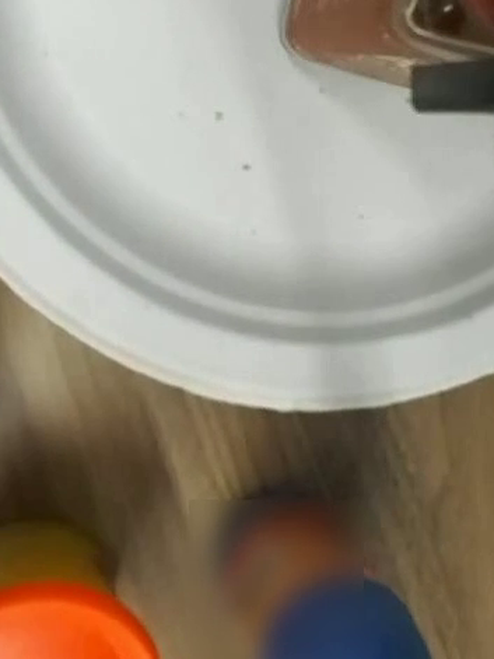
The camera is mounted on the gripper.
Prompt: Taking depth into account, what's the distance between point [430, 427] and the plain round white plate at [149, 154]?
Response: ~10.3 cm

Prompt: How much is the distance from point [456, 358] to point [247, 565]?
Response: ~6.7 cm

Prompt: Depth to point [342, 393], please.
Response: ~24.5 cm

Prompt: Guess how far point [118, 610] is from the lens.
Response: ~20.9 cm

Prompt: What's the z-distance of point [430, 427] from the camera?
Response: ~27.6 cm

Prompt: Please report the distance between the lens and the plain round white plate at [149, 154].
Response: ~24.3 cm

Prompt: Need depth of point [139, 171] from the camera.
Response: ~24.3 cm

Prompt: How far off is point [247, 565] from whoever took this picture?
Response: ~24.1 cm

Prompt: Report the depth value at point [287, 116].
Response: ~24.8 cm

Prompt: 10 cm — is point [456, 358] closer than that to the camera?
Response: no

